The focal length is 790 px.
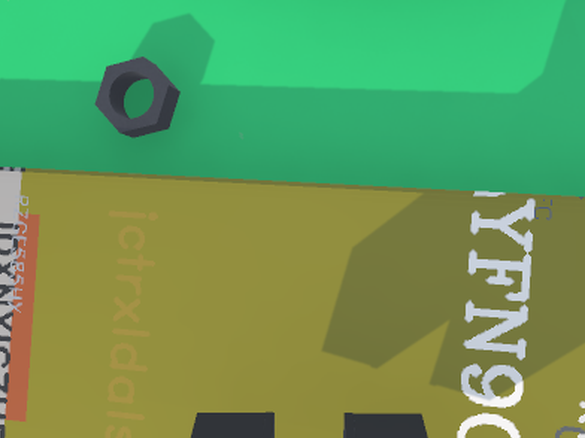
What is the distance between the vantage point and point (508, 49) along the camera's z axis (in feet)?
0.578

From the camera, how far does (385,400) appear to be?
16.1 centimetres

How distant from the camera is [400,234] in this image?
0.532 ft

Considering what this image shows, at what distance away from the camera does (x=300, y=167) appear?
184 mm

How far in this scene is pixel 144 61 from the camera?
0.602 feet

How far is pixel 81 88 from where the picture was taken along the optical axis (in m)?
0.195

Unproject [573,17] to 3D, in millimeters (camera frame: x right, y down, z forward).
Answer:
(62, -44, 174)

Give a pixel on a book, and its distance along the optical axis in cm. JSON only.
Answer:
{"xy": [300, 324], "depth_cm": 16.5}

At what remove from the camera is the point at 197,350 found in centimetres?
16.9

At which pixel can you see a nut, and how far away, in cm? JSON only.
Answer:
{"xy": [118, 90], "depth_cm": 18.9}

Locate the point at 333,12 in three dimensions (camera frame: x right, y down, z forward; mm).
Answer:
(10, -48, 184)

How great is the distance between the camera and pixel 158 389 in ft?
0.560
